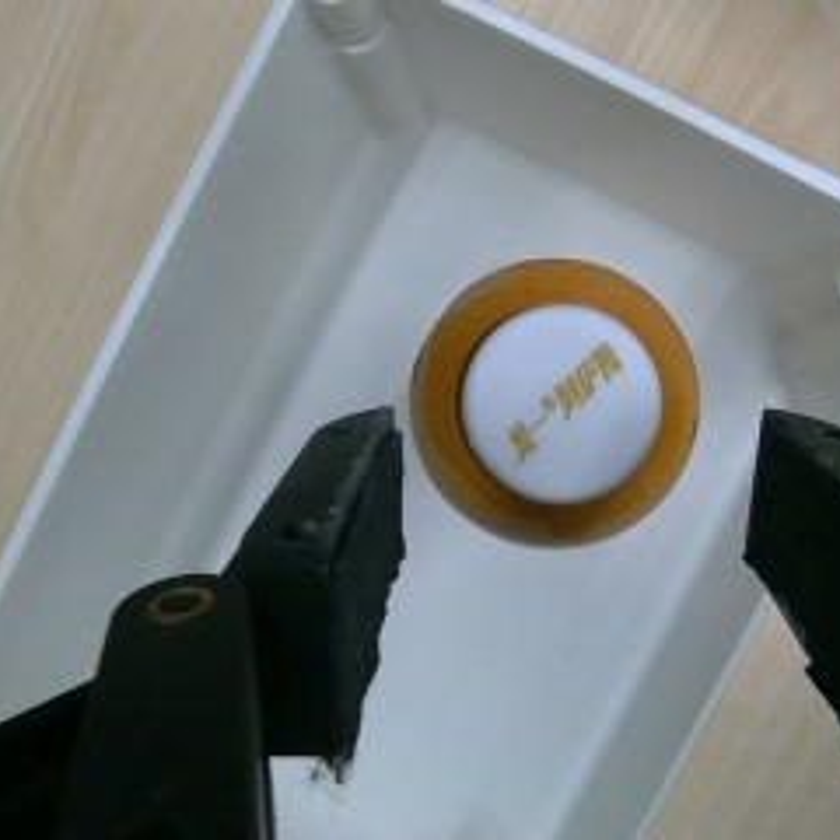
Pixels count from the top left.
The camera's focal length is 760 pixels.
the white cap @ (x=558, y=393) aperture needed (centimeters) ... 3
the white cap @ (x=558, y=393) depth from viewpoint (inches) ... 4
